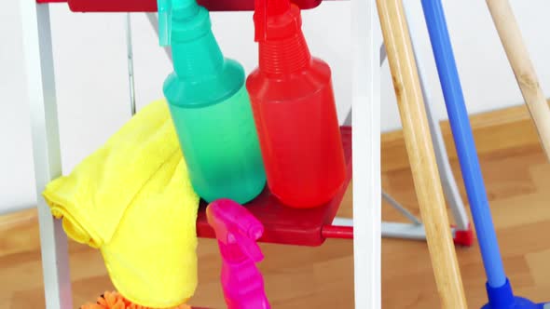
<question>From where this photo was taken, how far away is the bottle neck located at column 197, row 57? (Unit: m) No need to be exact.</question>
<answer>It's 1.41 meters away.</answer>
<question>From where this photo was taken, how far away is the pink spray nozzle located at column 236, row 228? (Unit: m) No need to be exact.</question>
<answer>It's 1.41 meters away.</answer>
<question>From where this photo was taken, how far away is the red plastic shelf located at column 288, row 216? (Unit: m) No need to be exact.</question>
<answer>It's 1.49 meters away.</answer>
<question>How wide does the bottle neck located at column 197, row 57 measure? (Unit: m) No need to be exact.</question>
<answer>0.06 meters, roughly.</answer>
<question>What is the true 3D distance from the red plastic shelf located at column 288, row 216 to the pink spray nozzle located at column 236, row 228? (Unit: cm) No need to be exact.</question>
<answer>The distance is about 10 centimeters.</answer>
